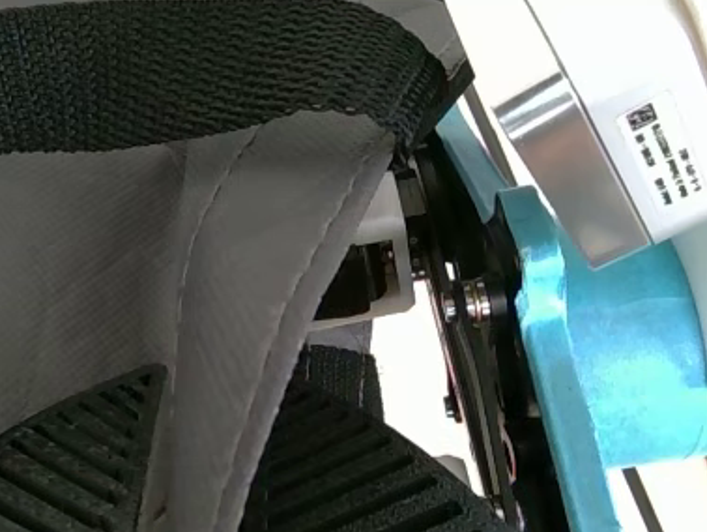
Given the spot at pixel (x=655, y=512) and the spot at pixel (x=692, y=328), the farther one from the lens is the spot at pixel (x=655, y=512).
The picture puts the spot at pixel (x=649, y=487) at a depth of 556 millimetres.
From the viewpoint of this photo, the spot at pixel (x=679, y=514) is 566 millimetres away.
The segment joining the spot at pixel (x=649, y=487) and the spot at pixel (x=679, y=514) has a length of 36 millimetres.
